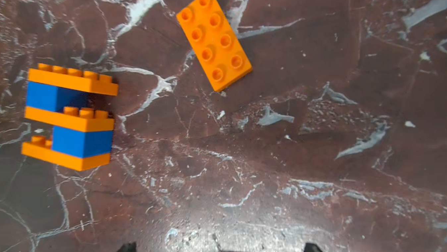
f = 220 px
Prompt: Planning a pinch grasp on the spare orange brick seen at column 214, row 39: how wide is it?
Response: 3.2 cm.

Prompt: How long is the spare orange brick seen at column 214, row 39, as best you can tell?
Response: 6.5 cm.

